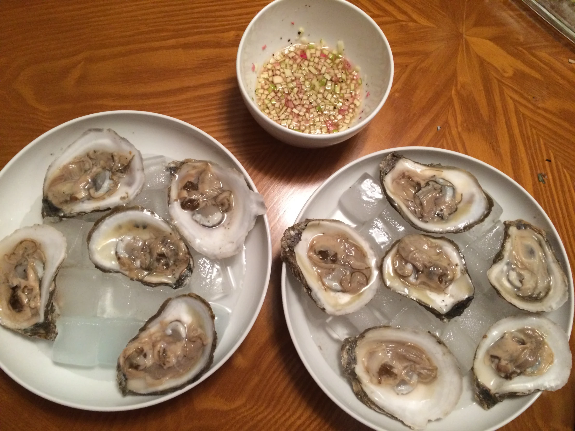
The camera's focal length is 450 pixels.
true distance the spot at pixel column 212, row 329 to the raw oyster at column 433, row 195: 0.186 metres.
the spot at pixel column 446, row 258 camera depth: 0.324 metres.
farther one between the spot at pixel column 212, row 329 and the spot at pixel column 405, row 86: The spot at pixel column 405, row 86.
